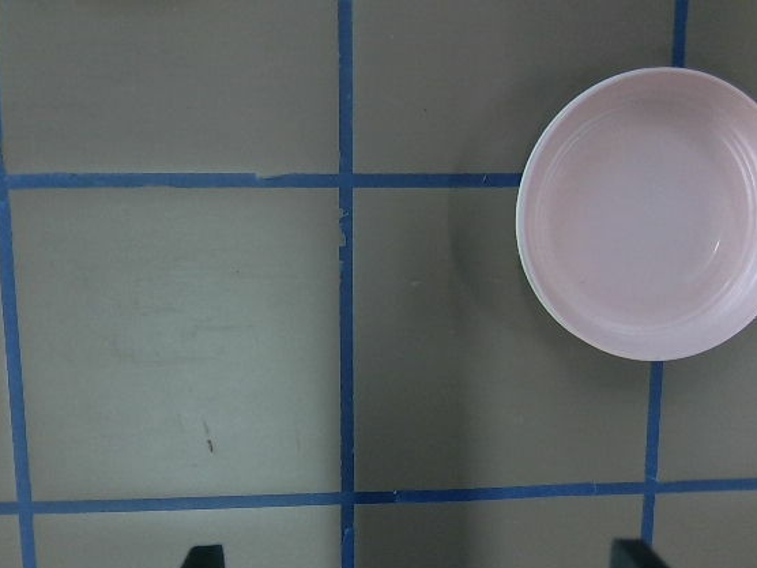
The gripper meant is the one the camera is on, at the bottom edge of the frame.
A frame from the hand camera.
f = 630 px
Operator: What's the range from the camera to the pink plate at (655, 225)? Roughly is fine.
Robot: The camera is separated from the pink plate by 47 cm.
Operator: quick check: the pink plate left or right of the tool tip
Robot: To line up with the pink plate, the gripper must shift right.
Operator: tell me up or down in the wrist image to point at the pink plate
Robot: In this camera frame, the fingers aim at the pink plate once they move up.
